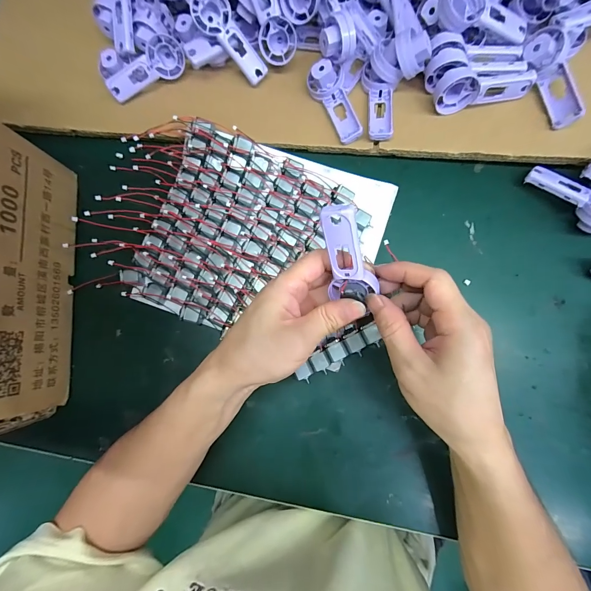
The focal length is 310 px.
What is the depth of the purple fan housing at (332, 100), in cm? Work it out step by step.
Edge pixels: (316, 62), (361, 134)
Real span ~ 9.1 cm
Span in the image = sqrt((361 - 316)**2 + (134 - 62)**2) = 85 px
Depth = focal length * real span / span in the image = 310 * 9.1 / 85 = 33.2 cm
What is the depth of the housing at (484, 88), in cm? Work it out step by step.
Edge pixels: (432, 96), (535, 72)
Real span ~ 10.5 cm
Span in the image = sqrt((535 - 432)**2 + (96 - 72)**2) = 106 px
Depth = focal length * real span / span in the image = 310 * 10.5 / 106 = 30.7 cm
